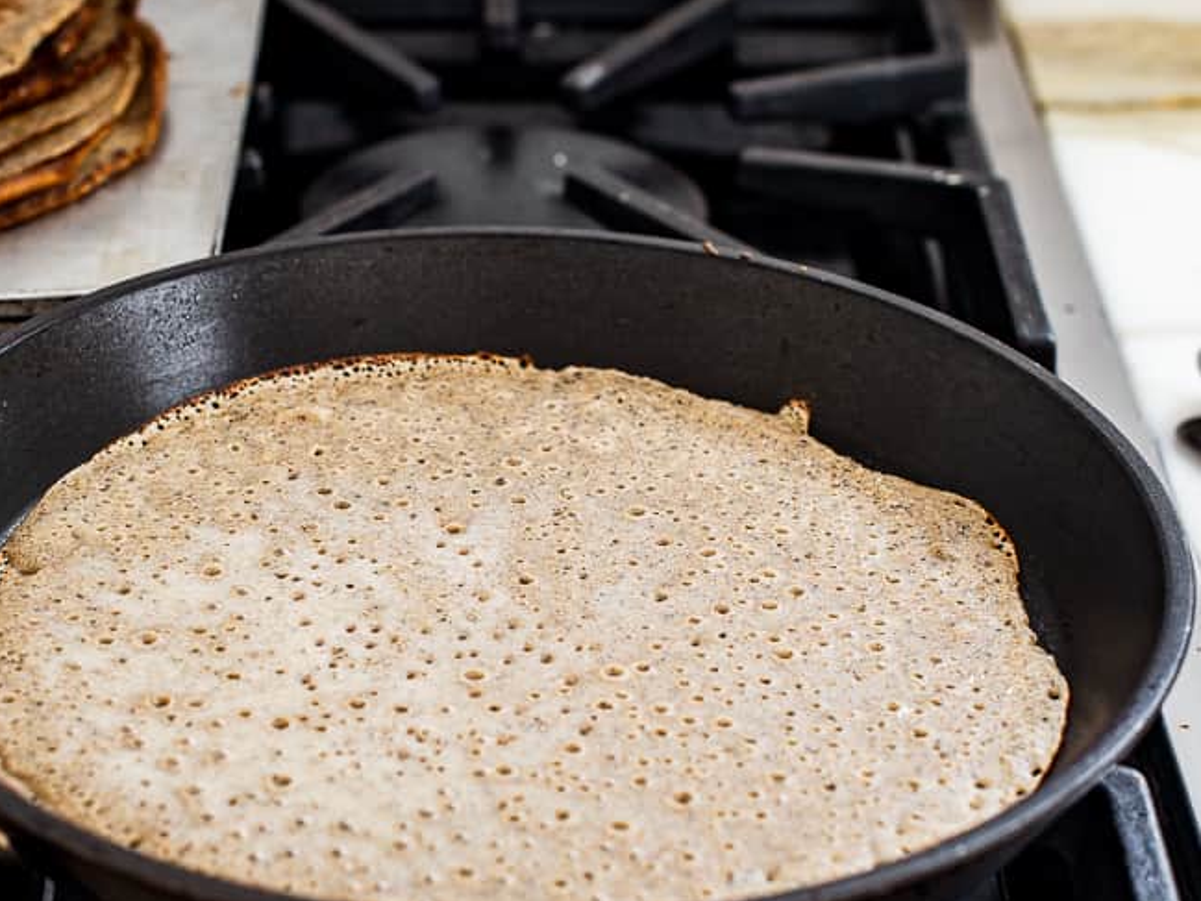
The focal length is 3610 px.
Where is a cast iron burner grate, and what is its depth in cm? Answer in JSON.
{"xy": [630, 69], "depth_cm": 104.1}
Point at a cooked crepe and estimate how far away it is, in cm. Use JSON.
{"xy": [507, 642], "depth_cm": 79.5}
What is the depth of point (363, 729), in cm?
77.0
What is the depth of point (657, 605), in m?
0.808
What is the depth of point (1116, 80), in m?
1.099
